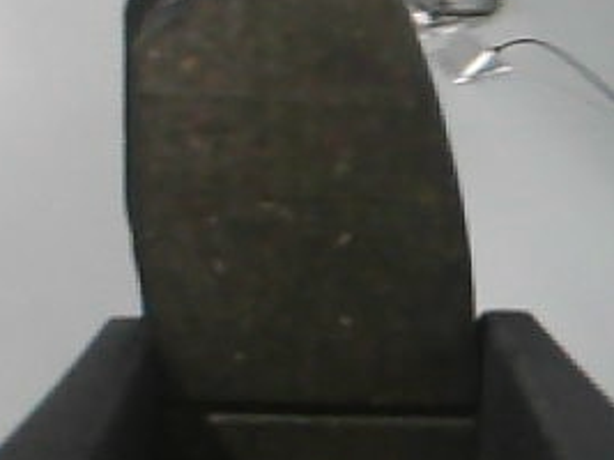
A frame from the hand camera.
I'm trying to tell which is farther from the camera, the spot at column 152, row 415 or the spot at column 481, row 70.
spot at column 481, row 70

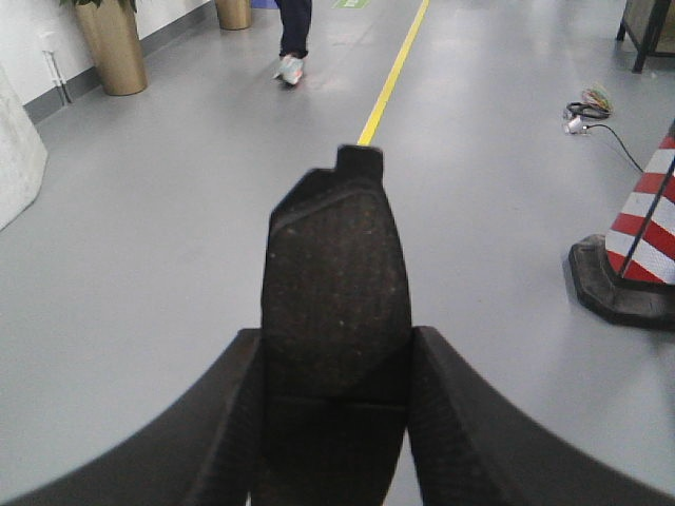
I'm trying to tell which is farther from the camera, the spot at column 650, row 95 or the spot at column 240, row 169.
spot at column 650, row 95

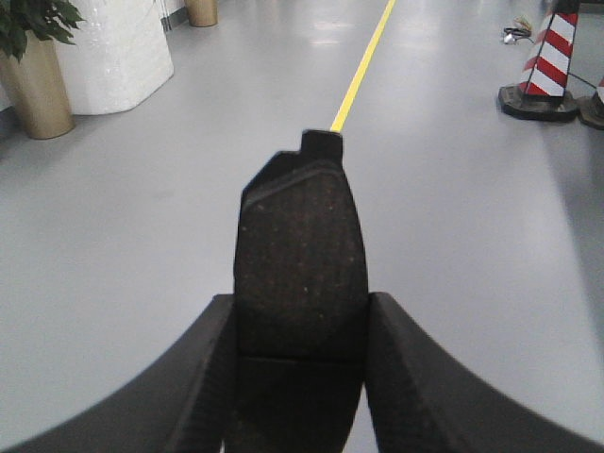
I'm trying to tell which is farther from the camera, the spot at column 190, row 400 or the spot at column 239, row 139.
spot at column 239, row 139

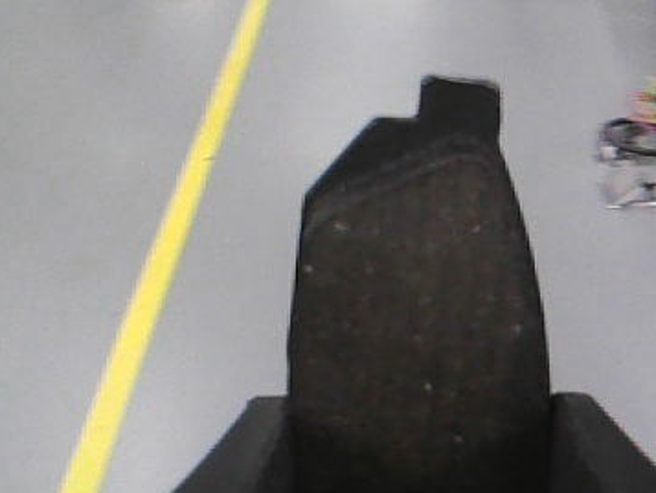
I'm trying to tell which is farther from the camera, the spot at column 476, row 52 or the spot at column 243, row 313.
spot at column 476, row 52

